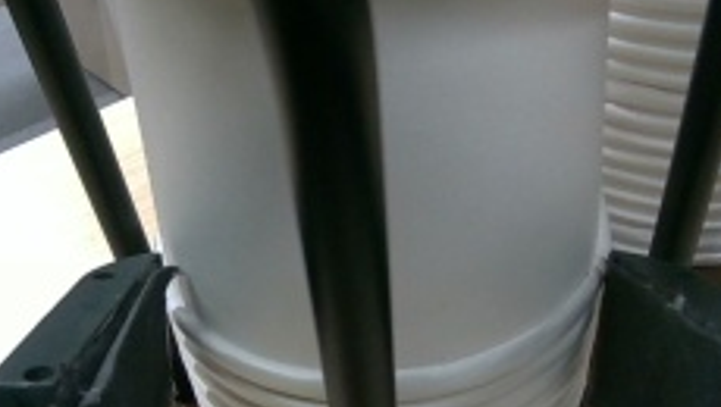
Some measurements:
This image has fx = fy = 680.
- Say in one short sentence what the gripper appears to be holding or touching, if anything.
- The dark jaws appear to be closed around a white cup at the top of a stack.
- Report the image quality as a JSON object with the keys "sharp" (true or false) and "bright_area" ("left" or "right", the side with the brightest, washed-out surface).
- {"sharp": false, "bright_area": "left"}
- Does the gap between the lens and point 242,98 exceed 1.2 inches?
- yes
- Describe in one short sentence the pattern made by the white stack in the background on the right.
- It shows a series of closely spaced horizontal ridges.
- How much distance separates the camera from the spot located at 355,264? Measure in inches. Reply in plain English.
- From the viewpoint of this photo, the spot located at 355,264 is 1.7 inches away.
